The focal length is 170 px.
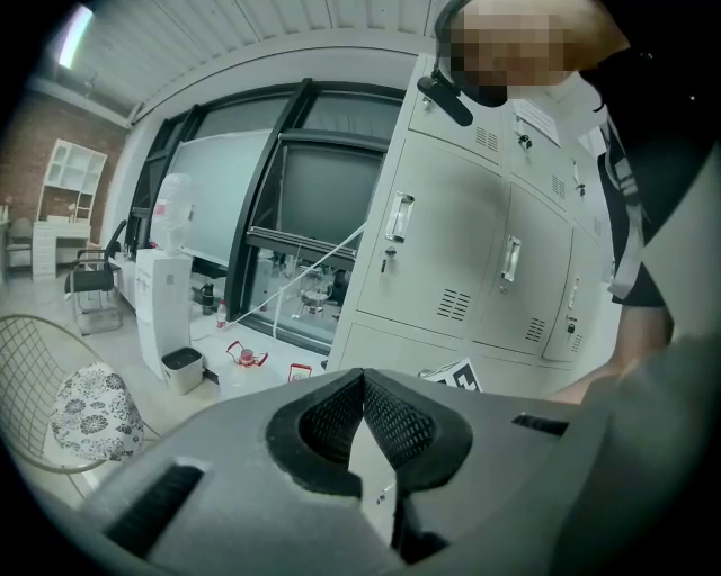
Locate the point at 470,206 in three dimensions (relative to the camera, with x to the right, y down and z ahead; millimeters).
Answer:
(252, -181, 329)

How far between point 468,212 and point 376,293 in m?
0.28

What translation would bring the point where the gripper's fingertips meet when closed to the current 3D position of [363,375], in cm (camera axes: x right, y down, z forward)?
(-0.6, 0.3, -1.1)

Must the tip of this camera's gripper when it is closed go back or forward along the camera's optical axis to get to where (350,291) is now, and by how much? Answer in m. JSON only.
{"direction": "forward", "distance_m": 0.255}

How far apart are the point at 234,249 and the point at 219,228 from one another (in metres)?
0.38

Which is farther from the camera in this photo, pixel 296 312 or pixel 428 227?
pixel 296 312

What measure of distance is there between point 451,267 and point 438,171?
223 mm

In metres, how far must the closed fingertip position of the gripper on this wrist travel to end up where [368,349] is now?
0.28

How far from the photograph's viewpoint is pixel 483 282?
1.126 ft

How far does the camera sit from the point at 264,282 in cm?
136.7

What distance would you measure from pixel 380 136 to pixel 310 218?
34.95 inches

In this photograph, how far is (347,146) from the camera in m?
1.04

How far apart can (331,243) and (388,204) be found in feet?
2.65

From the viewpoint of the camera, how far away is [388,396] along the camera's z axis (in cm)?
7.8

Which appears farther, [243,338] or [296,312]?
[296,312]

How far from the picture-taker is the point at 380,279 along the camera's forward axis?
14.08 inches

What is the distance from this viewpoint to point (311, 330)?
1.37 m

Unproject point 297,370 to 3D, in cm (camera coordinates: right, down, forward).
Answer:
(-30.2, 41.7, 74.7)

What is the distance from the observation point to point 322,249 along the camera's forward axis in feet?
3.56

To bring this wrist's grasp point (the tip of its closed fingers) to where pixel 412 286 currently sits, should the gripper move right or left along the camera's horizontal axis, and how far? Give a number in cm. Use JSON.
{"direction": "right", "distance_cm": 10.5}

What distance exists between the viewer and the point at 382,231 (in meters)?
0.35

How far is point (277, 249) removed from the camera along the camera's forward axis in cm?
109.2

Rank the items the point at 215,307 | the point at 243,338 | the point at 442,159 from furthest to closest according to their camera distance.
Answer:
the point at 215,307 → the point at 243,338 → the point at 442,159

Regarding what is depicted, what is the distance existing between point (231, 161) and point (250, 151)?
216mm

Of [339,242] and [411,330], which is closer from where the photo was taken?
[411,330]

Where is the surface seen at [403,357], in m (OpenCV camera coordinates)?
(0.101, 0.168, 0.370)

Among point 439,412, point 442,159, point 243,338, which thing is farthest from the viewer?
point 243,338
